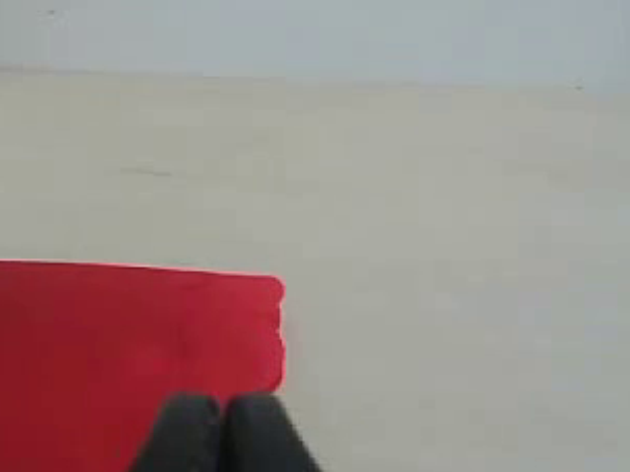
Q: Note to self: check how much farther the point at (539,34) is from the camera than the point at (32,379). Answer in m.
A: 0.281 meters
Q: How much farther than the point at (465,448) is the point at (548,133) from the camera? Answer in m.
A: 0.238 meters
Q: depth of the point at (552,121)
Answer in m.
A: 0.668 meters
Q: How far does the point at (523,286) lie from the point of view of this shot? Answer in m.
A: 0.508 meters
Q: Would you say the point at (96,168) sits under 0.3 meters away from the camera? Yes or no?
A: no
